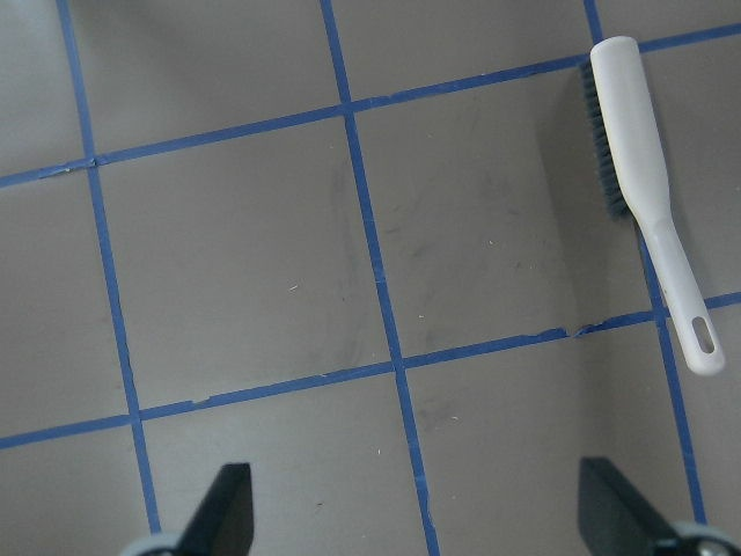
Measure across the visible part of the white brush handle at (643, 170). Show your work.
Actual span ≈ 27.2 cm
Endpoints: (607, 39), (700, 374)
Span in the image = sqrt((700 - 607)^2 + (374 - 39)^2) = 348 px
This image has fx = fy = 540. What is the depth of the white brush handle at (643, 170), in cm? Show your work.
Distance = focal length * actual span / span in the image = 540 * 27.2 / 348 = 42.2 cm
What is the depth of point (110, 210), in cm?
49.4
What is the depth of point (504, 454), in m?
0.481
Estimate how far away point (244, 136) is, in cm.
49.2
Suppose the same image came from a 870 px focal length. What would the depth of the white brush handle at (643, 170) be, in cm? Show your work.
Distance = focal length * actual span / span in the image = 870 * 27.2 / 348 = 68.0 cm
